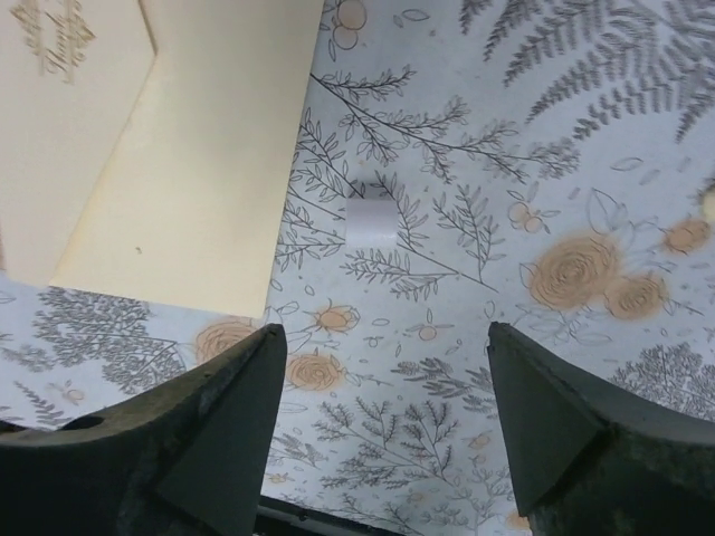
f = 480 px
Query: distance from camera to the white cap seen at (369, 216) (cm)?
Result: roughly 20.4 centimetres
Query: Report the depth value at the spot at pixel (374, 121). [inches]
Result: roughly 7.4 inches
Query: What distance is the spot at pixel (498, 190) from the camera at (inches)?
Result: roughly 8.0 inches
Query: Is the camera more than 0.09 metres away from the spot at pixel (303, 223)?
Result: yes
